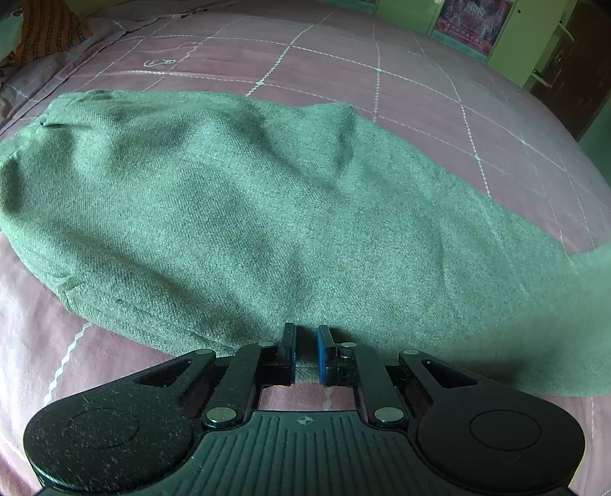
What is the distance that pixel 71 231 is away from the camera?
0.139 m

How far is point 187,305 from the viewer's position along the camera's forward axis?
0.130m

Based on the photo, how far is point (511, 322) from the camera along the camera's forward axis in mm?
176

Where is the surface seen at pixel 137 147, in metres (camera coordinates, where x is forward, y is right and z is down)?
(0.178, -0.127, -0.087)

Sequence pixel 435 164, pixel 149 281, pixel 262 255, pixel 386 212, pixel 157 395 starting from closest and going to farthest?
pixel 157 395, pixel 149 281, pixel 262 255, pixel 386 212, pixel 435 164

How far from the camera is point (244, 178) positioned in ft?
0.616

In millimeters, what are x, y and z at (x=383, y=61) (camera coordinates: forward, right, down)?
(430, 154, -384)

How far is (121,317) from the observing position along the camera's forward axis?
0.395 ft

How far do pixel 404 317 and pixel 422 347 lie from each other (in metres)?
0.022

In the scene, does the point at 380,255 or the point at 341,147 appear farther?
the point at 341,147

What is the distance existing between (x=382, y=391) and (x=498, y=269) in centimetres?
19.7

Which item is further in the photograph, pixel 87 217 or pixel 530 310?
pixel 530 310

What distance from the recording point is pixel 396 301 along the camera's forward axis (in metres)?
0.169

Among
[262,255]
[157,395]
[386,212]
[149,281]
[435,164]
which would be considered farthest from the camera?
[435,164]

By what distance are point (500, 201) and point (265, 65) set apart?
357 mm

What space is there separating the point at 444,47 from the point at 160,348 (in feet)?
4.043

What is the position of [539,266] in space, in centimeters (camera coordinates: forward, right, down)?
(21.8, 24.6, 0.5)

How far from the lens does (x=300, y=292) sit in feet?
0.520

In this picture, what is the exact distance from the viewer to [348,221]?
19.0 cm

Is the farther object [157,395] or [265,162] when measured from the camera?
[265,162]

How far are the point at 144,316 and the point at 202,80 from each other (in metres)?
0.307

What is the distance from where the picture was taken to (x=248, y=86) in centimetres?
29.0

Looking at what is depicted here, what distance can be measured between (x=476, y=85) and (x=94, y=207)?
32.13 inches
